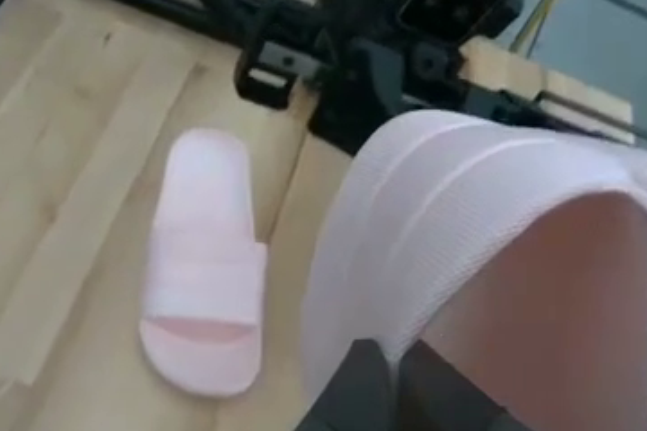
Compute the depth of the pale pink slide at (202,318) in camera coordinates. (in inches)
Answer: Around 18.2 in.
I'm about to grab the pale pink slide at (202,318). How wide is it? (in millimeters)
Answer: Something like 95 mm.
